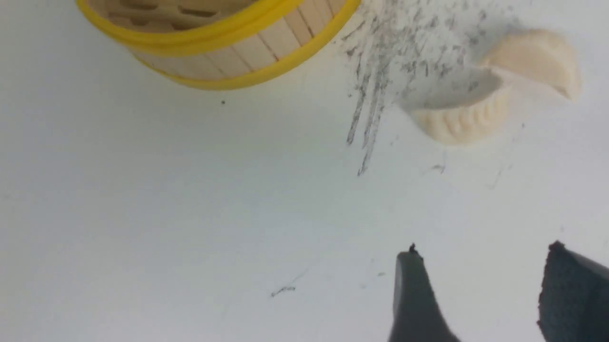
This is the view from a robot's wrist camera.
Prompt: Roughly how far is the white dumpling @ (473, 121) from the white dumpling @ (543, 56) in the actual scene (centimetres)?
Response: About 5.3 centimeters, straight-line.

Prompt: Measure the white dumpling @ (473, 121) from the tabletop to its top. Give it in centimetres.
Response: I'd say 2.9 centimeters.

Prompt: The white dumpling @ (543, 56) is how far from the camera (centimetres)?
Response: It's 24.2 centimeters away.

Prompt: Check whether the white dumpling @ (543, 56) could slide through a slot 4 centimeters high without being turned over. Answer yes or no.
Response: Yes

